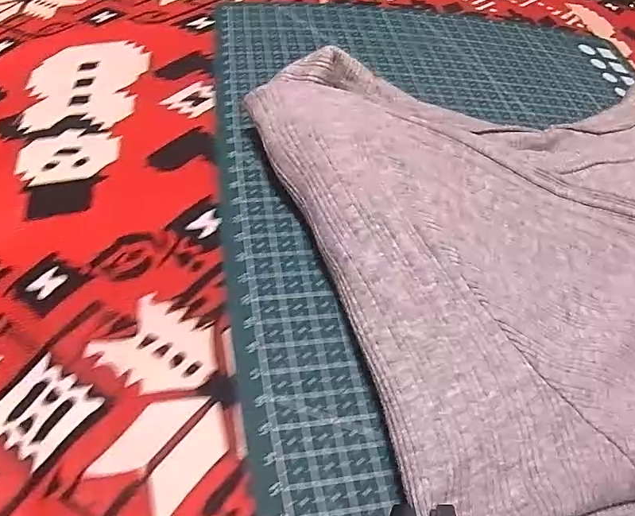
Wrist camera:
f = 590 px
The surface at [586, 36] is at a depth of 41.4 cm.
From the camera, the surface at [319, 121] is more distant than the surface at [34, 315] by 5.1 cm.
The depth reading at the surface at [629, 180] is 28.0 cm.
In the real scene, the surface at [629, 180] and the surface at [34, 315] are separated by 28.4 cm, point to point.
